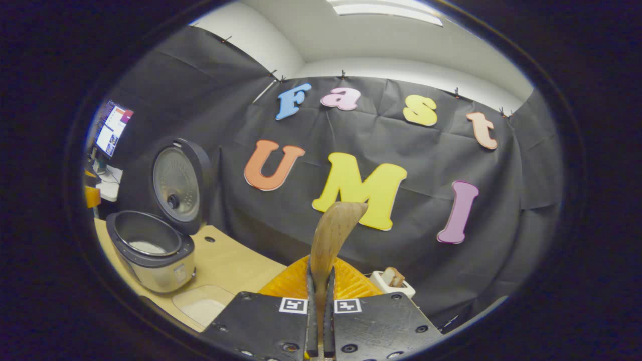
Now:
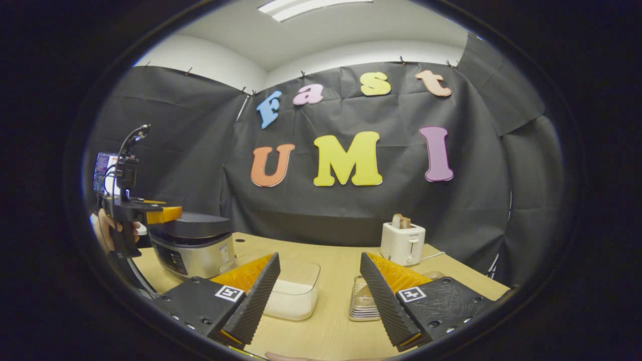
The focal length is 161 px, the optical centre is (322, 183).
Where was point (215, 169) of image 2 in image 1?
[207, 148]
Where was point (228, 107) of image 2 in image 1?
[250, 86]
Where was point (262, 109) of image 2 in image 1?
[284, 98]
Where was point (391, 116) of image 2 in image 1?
[426, 155]
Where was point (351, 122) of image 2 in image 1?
[380, 146]
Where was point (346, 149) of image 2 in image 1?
[363, 178]
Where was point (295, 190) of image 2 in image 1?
[288, 204]
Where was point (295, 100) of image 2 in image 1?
[323, 100]
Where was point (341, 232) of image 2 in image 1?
hidden
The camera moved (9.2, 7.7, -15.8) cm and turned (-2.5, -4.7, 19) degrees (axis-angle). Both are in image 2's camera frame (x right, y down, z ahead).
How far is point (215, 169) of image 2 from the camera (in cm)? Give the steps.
Match in image 1: (207, 148)
Lens distortion: too large to triangulate
Depth ≈ 105.4 cm
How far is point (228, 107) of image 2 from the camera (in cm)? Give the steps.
Match in image 1: (250, 86)
Lens distortion: too large to triangulate
Depth ≈ 123.9 cm
